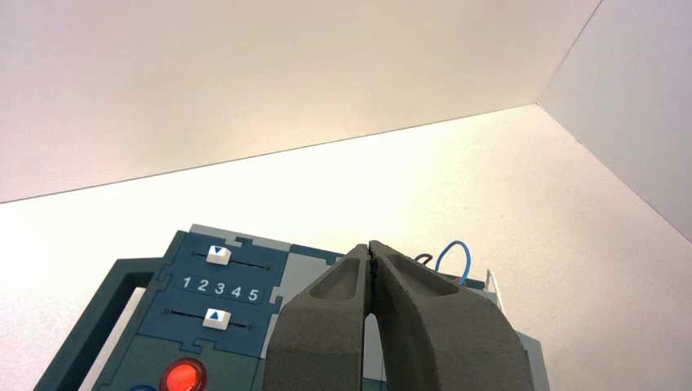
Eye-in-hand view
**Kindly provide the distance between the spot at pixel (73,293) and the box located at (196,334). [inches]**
~7.2 inches

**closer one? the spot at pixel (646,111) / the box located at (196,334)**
The box located at (196,334)

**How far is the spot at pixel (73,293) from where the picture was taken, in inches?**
~14.3 inches

